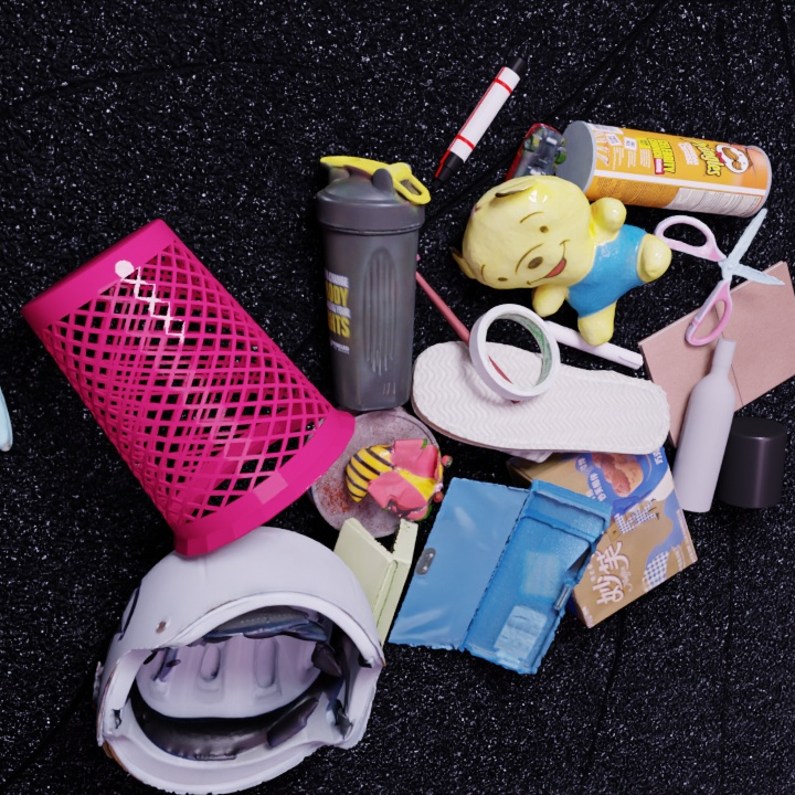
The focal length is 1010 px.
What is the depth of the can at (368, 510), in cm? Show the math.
Edges: (394, 409), (339, 528)
Physical span: about 12.8 cm
Span in the image = sqrt((394 - 339)^2 + (528 - 409)^2) = 131 px
Depth = focal length * physical span / span in the image = 1010 * 12.8 / 131 = 98.7 cm
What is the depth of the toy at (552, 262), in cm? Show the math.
Edges: (486, 192), (652, 282)
Physical span: about 18.3 cm
Span in the image = sqrt((652 - 486)^2 + (282 - 192)^2) = 189 px
Depth = focal length * physical span / span in the image = 1010 * 18.3 / 189 = 97.8 cm
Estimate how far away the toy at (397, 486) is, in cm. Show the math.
Edges: (344, 476), (443, 476)
Physical span: about 9.3 cm
Span in the image = 443 - 344 = 99 px
Depth = focal length * physical span / span in the image = 1010 * 9.3 / 99 = 94.9 cm
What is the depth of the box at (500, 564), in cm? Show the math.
Edges: (539, 480), (474, 655)
Physical span: about 19.4 cm
Span in the image = sqrt((539 - 474)^2 + (655 - 480)^2) = 187 px
Depth = focal length * physical span / span in the image = 1010 * 19.4 / 187 = 104.8 cm
